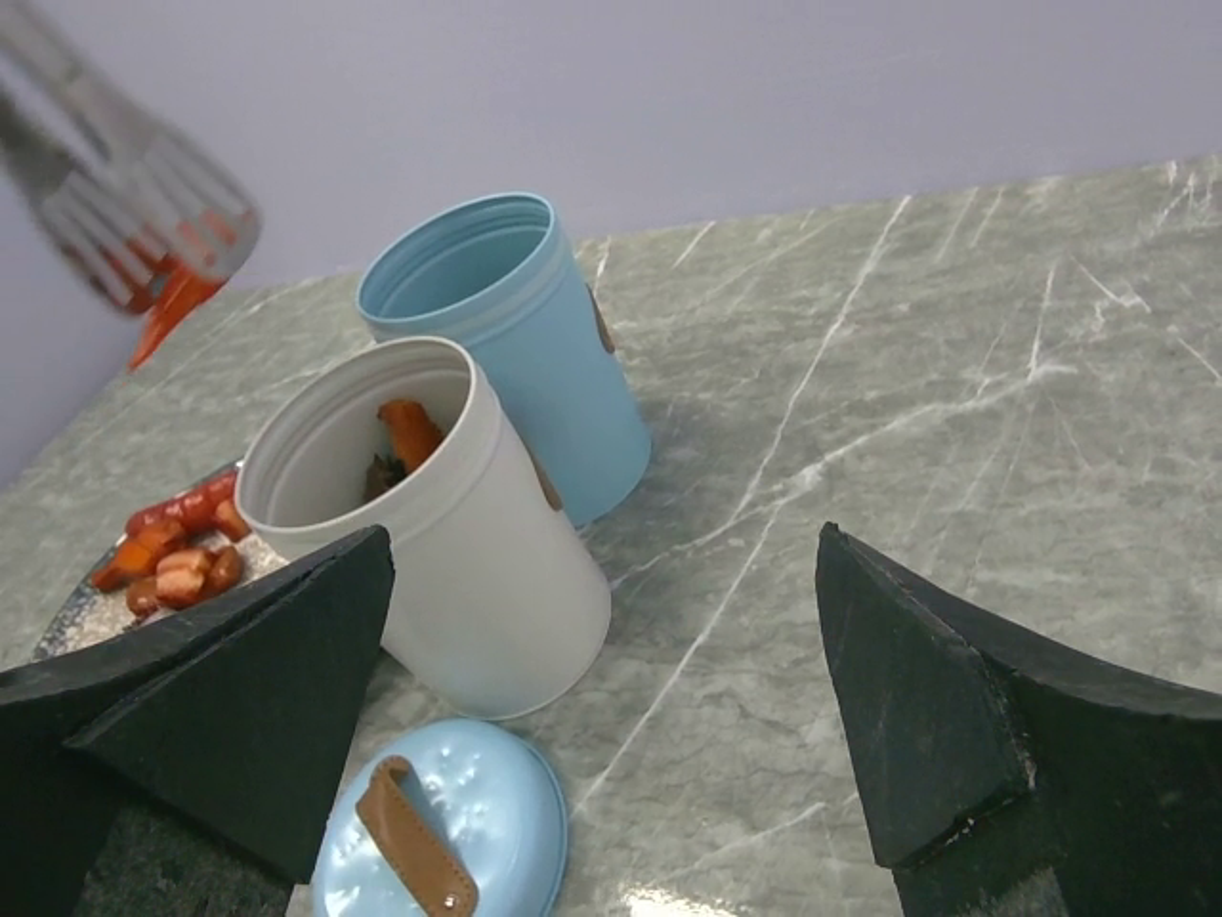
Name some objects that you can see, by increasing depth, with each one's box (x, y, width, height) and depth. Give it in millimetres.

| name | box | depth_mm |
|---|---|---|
| blue round lid | [313, 718, 254, 199] | 308 |
| white canister | [237, 338, 374, 382] | 312 |
| blue canister | [357, 193, 294, 332] | 429 |
| brown nut | [126, 577, 34, 42] | 462 |
| silver tray | [32, 460, 252, 201] | 494 |
| red sausage | [124, 470, 113, 67] | 508 |

